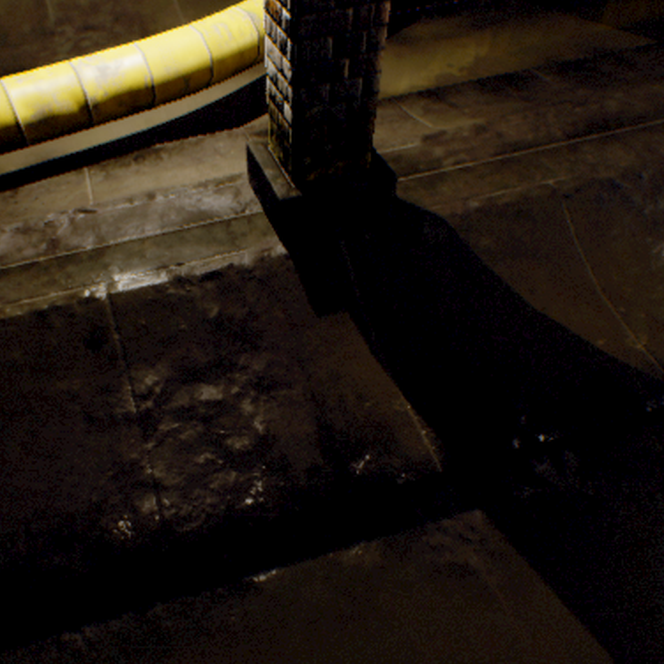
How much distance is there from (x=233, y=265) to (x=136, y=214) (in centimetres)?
75

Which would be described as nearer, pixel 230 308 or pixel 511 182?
pixel 230 308

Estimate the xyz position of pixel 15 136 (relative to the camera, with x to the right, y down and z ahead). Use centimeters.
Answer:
(-219, -131, 384)

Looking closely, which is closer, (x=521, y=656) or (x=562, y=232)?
(x=521, y=656)

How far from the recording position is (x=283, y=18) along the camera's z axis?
2.62 metres

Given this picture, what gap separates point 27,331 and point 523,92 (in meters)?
4.26

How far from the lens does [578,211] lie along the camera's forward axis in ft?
11.4

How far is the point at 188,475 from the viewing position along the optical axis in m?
2.40

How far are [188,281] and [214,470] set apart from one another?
0.99 m

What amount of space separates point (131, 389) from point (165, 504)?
0.62 metres

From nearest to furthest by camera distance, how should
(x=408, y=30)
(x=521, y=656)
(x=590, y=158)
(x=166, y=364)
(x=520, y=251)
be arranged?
(x=521, y=656)
(x=166, y=364)
(x=520, y=251)
(x=590, y=158)
(x=408, y=30)

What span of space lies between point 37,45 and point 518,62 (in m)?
4.56

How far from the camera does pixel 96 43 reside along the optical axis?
229 inches

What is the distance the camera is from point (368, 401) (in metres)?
2.75

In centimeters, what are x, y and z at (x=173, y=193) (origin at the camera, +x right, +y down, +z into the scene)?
(-95, -79, 339)

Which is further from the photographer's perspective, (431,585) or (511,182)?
(511,182)

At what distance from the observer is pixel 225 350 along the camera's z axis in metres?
2.79

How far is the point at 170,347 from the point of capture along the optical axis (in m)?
2.74

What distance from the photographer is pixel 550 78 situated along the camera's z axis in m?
5.32

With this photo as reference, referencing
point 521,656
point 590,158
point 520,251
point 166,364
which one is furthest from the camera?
point 590,158

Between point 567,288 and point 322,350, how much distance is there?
138 centimetres

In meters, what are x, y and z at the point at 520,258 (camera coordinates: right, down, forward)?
(0.97, -0.35, 3.32)

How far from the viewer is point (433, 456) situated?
259 centimetres
